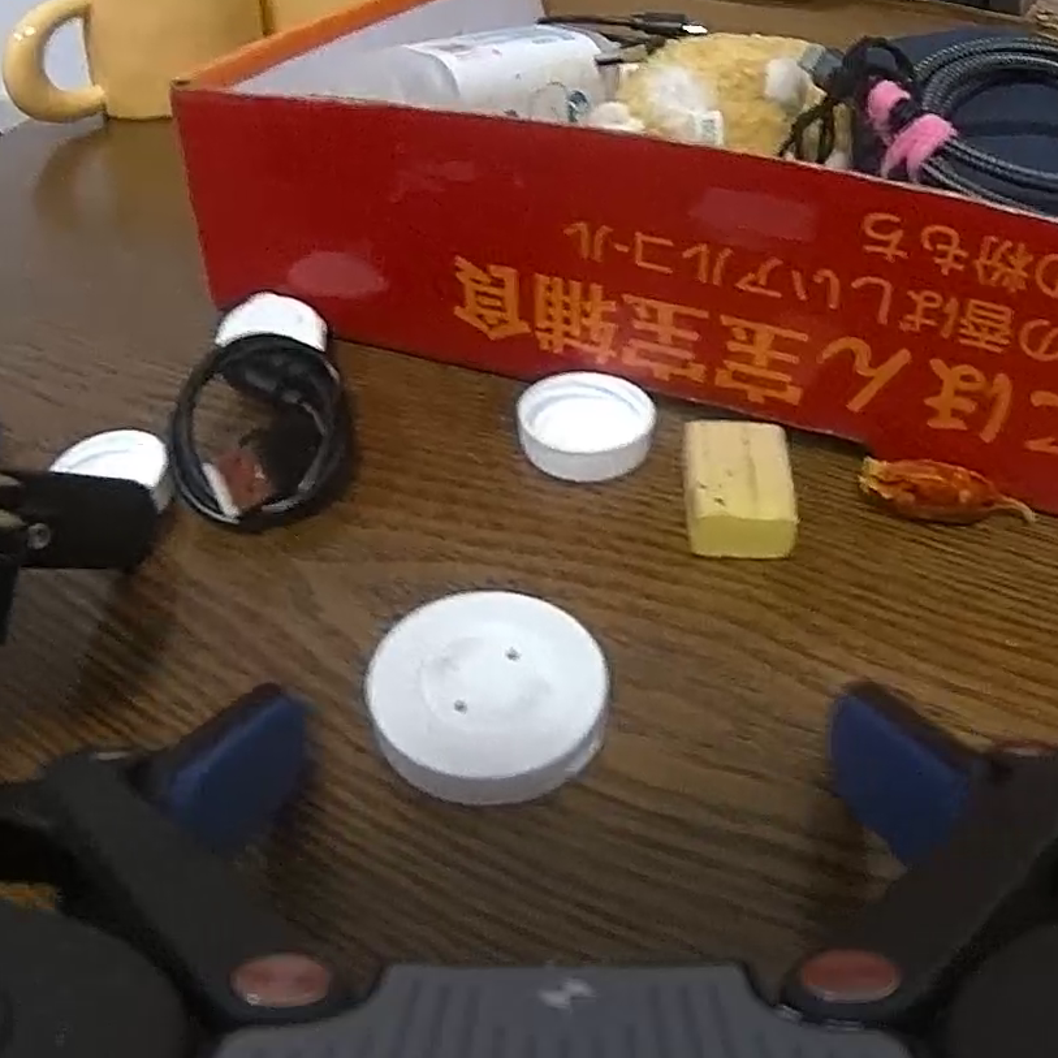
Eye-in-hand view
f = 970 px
Question: A scan reads the image's pixels row by row starting from the bottom. Which does it reach first, the wrapped sweet near (x=932, y=489) or the yellow plush near (x=707, y=90)?
A. the wrapped sweet
B. the yellow plush
Answer: A

Question: With a horizontal ruler's zero at the left edge of the photo, which has the smaller reading, the yellow plush near (x=707, y=90) or the white bottle near (x=505, y=64)?
A. the white bottle
B. the yellow plush
Answer: A

Question: If a person looks straight into the lens, is the yellow block near (x=739, y=489) on their left side relative to the flat white lid near (x=488, y=695)?
A. no
B. yes
Answer: B

Question: Someone faces the lens and wants the wrapped sweet near (x=932, y=489). Starting from the yellow plush near (x=707, y=90), which way should they reach, their right or left?
A. left
B. right
Answer: A

Question: Trimming the image from the bottom edge upward, which of the flat white lid near (x=488, y=695) or the wrapped sweet near (x=932, y=489) stays visible longer?
A. the wrapped sweet
B. the flat white lid
Answer: A

Question: If this photo were mirrored top-to-bottom, would the yellow block near (x=739, y=489) appear on the left or right of the white bottle near (x=505, y=64)?
A. left
B. right
Answer: B

